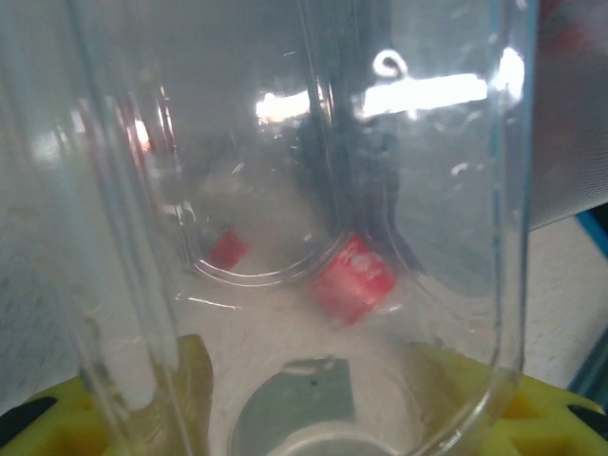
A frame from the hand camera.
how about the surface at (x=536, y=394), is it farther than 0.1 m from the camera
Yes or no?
No

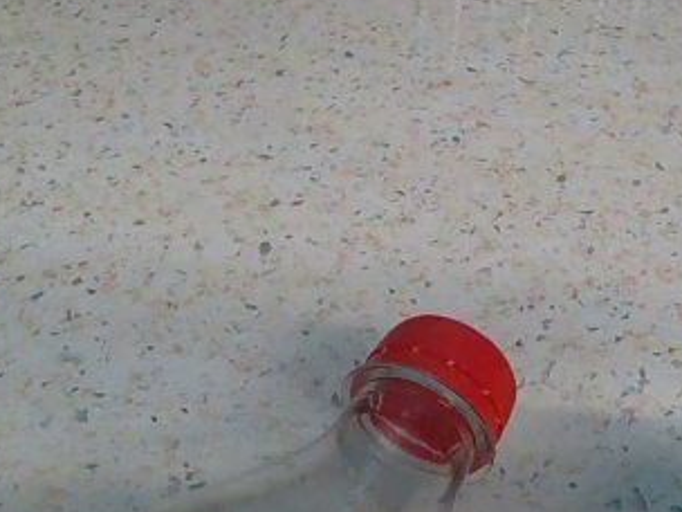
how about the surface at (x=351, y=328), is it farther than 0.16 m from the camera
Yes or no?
Yes

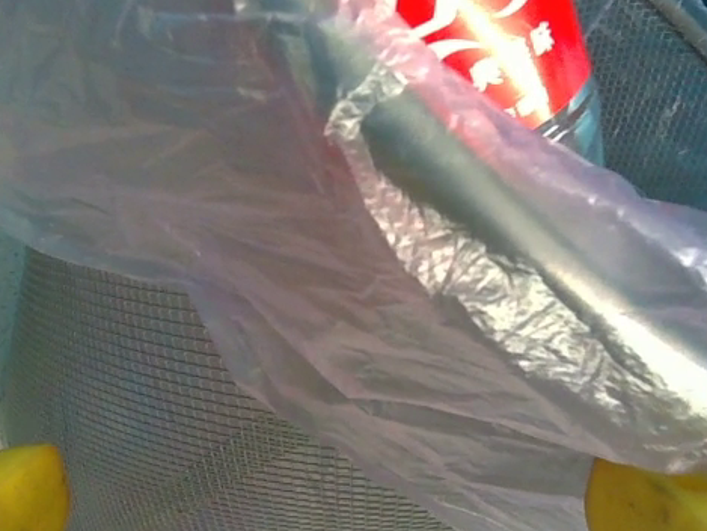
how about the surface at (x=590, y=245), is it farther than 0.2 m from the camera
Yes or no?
No

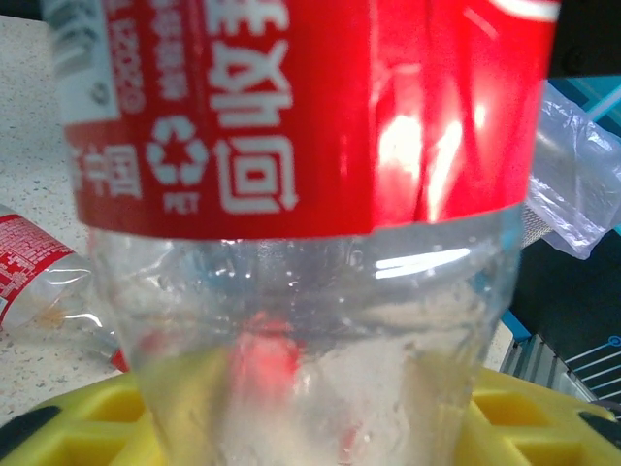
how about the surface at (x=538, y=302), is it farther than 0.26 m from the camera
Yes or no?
Yes

